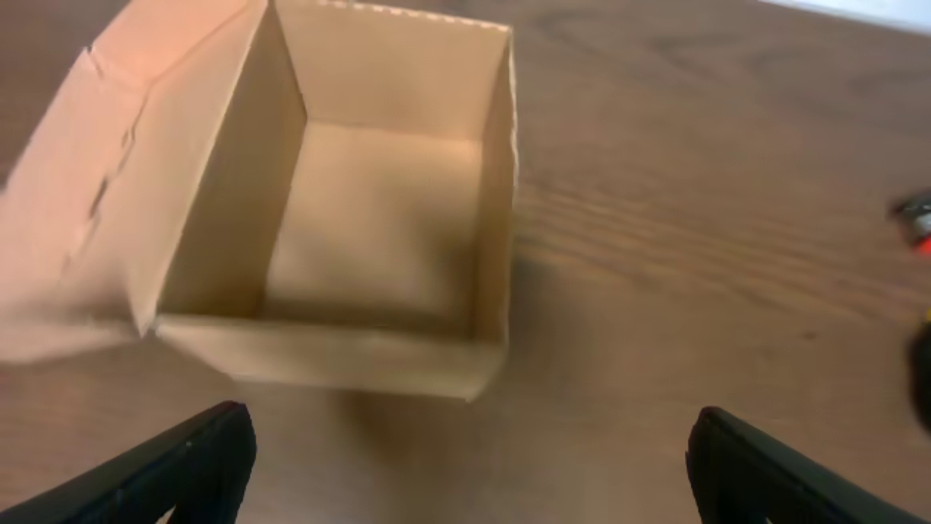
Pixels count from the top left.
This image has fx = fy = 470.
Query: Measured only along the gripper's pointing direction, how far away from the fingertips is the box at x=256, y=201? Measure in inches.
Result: 7.2 inches
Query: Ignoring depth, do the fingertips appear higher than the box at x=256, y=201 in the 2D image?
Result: No
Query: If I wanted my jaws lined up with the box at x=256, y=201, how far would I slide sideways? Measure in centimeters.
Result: Left: 11.9 centimeters
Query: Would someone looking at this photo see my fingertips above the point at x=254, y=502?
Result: Yes
